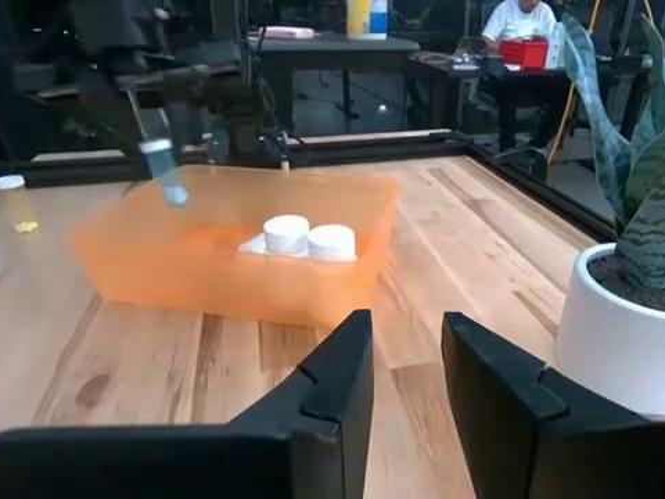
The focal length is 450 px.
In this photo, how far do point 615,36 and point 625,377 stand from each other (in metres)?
3.809

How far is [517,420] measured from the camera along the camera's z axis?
63mm

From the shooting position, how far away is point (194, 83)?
0.417m

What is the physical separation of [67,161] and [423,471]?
71.4 centimetres

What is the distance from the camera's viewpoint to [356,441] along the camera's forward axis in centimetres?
7.5

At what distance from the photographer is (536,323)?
34.7cm

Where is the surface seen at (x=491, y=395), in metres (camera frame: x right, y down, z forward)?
(0.026, 0.024, 0.073)

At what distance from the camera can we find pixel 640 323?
0.239 metres

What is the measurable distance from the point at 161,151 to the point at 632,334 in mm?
390

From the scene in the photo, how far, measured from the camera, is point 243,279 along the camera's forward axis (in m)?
0.344

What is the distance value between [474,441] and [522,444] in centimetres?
2.2

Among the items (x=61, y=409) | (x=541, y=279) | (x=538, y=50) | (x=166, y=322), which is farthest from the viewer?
(x=538, y=50)

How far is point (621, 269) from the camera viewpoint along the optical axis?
276 mm

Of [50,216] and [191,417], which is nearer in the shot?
[191,417]

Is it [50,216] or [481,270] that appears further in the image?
[50,216]

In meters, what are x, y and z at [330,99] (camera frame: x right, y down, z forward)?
(-0.009, -1.303, 3.928)

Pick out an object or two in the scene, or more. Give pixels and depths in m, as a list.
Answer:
- bottle (168, 175): 0.424 m

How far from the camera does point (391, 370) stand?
31.1 cm
